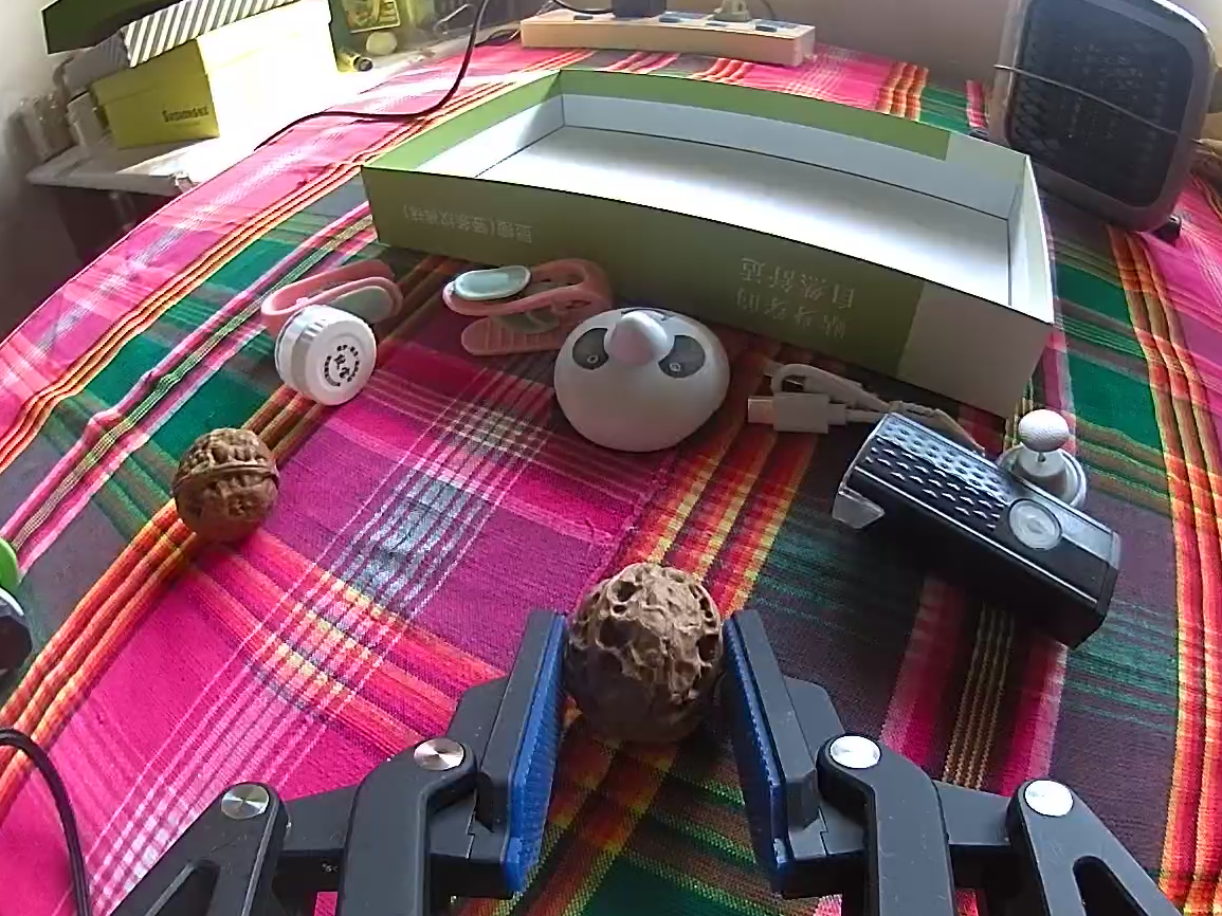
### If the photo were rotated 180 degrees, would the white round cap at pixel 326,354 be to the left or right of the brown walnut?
Right.

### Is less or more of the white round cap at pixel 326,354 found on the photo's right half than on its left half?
Less.

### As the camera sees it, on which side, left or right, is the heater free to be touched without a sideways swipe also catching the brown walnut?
Right.

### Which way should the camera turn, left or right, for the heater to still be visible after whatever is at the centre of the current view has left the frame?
Right.

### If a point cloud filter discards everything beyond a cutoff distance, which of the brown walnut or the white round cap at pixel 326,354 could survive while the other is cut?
The brown walnut.

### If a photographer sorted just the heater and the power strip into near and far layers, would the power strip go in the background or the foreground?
The background.

